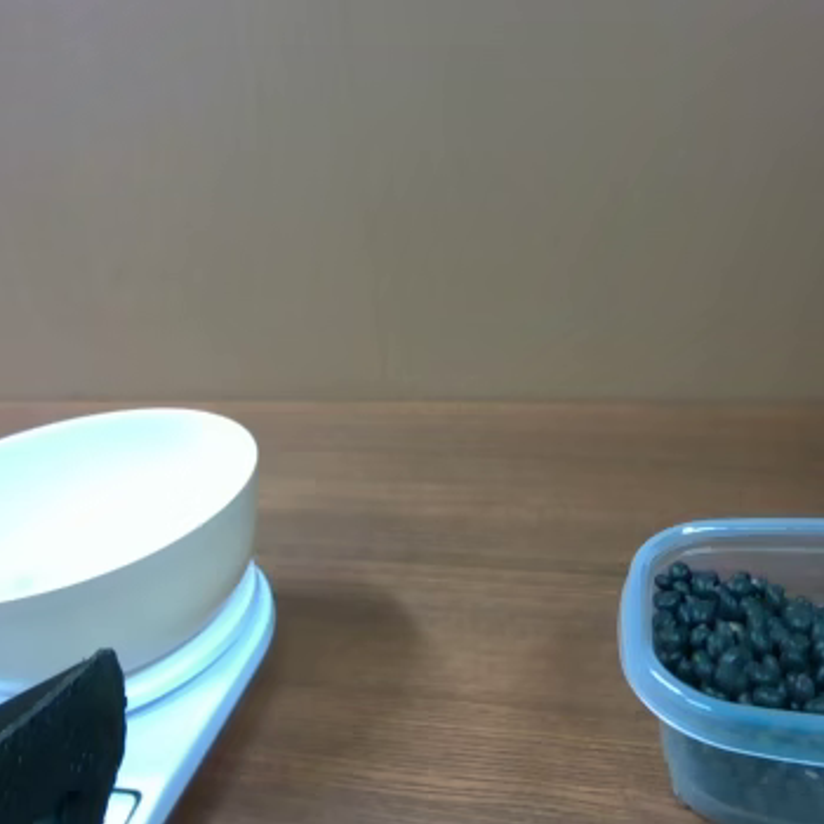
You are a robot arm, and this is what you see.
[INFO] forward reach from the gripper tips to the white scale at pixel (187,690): 17 cm.
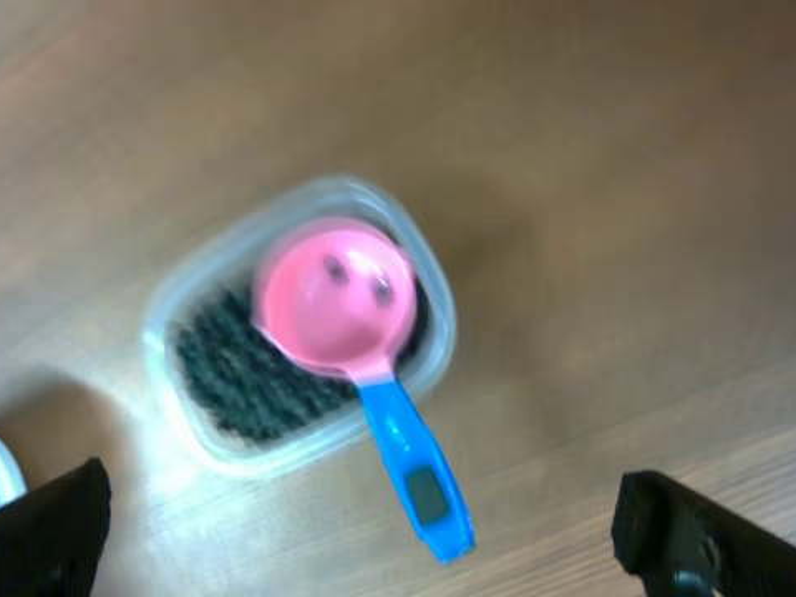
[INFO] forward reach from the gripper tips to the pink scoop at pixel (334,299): 16 cm.
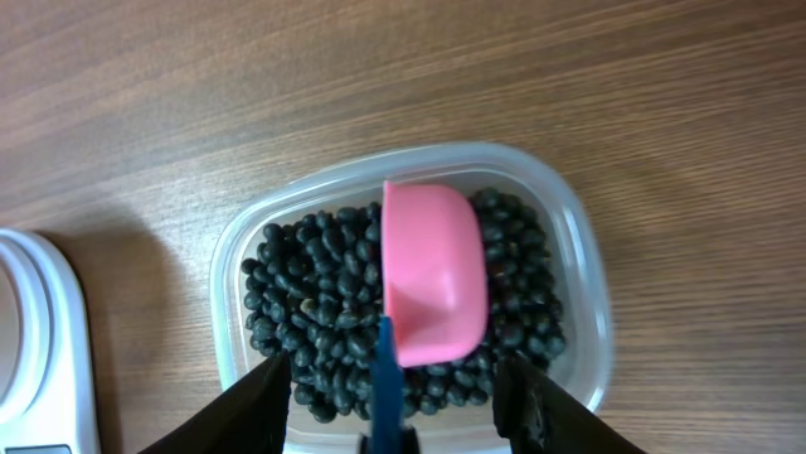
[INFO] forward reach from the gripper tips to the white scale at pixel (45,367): 14 cm.
